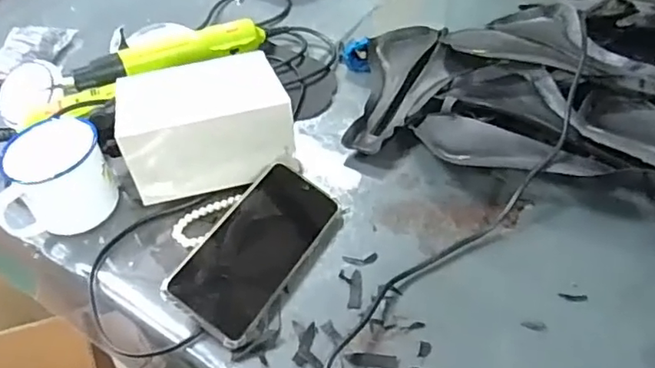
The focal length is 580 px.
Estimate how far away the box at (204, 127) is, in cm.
56.7
